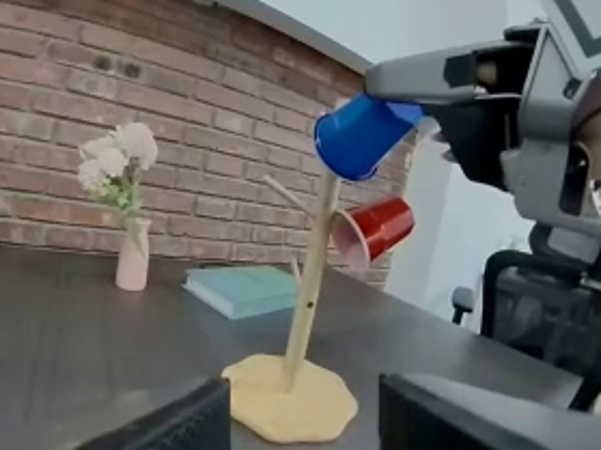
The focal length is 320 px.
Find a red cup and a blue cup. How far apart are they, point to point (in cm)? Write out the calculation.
Red cup: pixel (362, 233), depth ~ 31.5 cm
Blue cup: pixel (367, 128), depth ~ 24.9 cm
Difference across the image ~ 8.8 cm
Depth difference = 31.5 - 24.9 = 6.6 cm
Straight-line distance = sqrt(difference across the image**2 + depth difference**2) = sqrt(8.8**2 + 6.6**2) = 11.0 cm
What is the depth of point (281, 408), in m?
0.317
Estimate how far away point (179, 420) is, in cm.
6.6
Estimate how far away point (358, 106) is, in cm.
24.8
